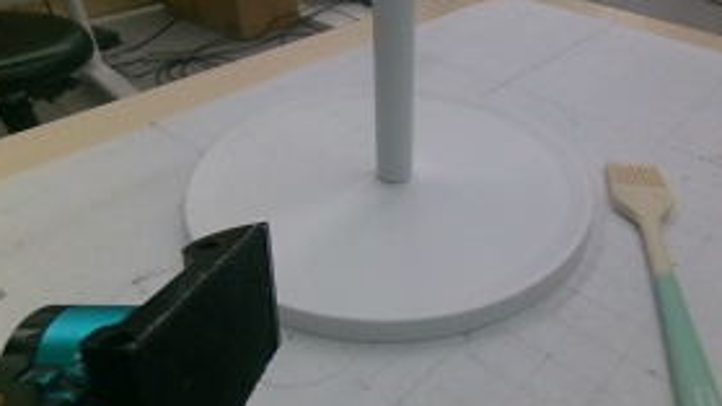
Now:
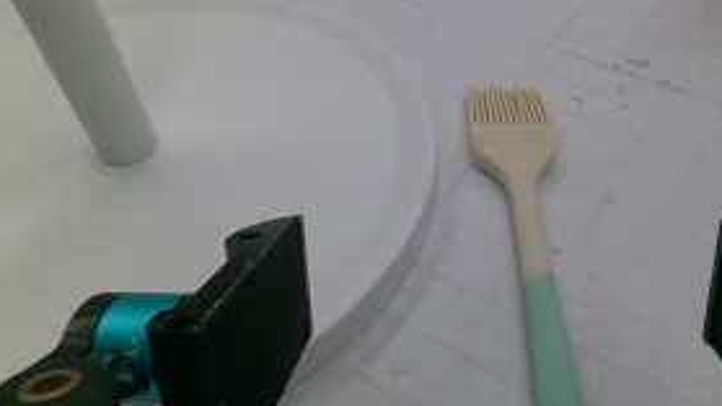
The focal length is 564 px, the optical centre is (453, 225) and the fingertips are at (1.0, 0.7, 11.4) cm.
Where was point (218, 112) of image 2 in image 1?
[444, 160]
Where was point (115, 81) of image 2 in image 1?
[407, 130]
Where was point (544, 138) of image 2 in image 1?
[663, 196]
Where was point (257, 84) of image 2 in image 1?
[465, 146]
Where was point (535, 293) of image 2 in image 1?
[662, 284]
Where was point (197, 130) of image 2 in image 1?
[432, 169]
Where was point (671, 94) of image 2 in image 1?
out of view
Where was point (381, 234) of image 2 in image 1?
[561, 239]
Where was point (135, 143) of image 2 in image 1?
[405, 169]
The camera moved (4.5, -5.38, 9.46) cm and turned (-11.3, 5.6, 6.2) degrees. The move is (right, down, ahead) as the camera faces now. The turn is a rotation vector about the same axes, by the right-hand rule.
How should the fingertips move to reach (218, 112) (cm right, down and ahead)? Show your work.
Match in image 1: (444, 160)
Lens distortion: small
Without the rotation = (444, 160) rotated by (11.3, -5.6, -6.2) degrees = (373, 47)
Shift in x = 373 - 218 = 155 px
Pixels from centre = 373 - 453 = -80 px
Depth = (focal length * move right - pixels from centre * move ahead) / shift = (564 * 4.5 - (-80) * 9.46) / 155 = (2538 - (-756.8)) / 155 = 3294.8 / 155 = 21.3 cm
Right of the camera = (x - centre x) * depth / focal length = (218 - 453) * 21.3 / 564 = -8.9 cm
Down from the camera = (y - centre y) * depth / focal length = (112 - 225) * 21.3 / 564 = -4.3 cm
Offset = (right, down, depth) - fingertips = (-8.9, -4.3, 21.3) - (1.0, 0.7, 11.4) = (-9.9, -5.0, 9.9) cm
Would closing now pinch that exact spot? no
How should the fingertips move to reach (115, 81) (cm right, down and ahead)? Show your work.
Match in image 1: (407, 130)
Lens distortion: small
Without the rotation = (407, 130) rotated by (11.3, -5.6, -6.2) degrees = (330, 17)
Shift in x = 330 - 115 = 215 px
Pixels from centre = 330 - 453 = -123 px
Depth = (focal length * move right - pixels from centre * move ahead) / shift = (564 * 4.5 - (-123) * 9.46) / 215 = (2538 - (-1163.58)) / 215 = 3701.58 / 215 = 17.2 cm
Right of the camera = (x - centre x) * depth / focal length = (115 - 453) * 17.2 / 564 = -10.3 cm
Down from the camera = (y - centre y) * depth / focal length = (81 - 225) * 17.2 / 564 = -4.4 cm
Offset = (right, down, depth) - fingertips = (-10.3, -4.4, 17.2) - (1.0, 0.7, 11.4) = (-11.3, -5.1, 5.8) cm
Would closing now pinch that exact spot? no
